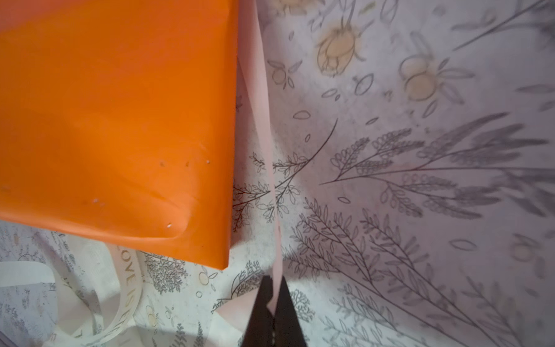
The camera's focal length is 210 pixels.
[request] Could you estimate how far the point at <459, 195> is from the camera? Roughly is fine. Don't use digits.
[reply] Eighty-three millimetres
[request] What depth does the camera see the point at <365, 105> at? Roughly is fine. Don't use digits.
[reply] Ninety-four millimetres
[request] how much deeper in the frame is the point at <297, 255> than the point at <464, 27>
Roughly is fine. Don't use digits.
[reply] Thirty-eight millimetres
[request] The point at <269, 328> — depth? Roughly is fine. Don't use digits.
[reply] Sixty-six millimetres
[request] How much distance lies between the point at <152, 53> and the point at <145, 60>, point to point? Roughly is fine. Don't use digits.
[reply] Four millimetres
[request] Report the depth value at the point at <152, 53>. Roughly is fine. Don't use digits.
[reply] Ninety-one millimetres
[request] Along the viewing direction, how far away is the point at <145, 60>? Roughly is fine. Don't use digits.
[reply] Ninety-one millimetres
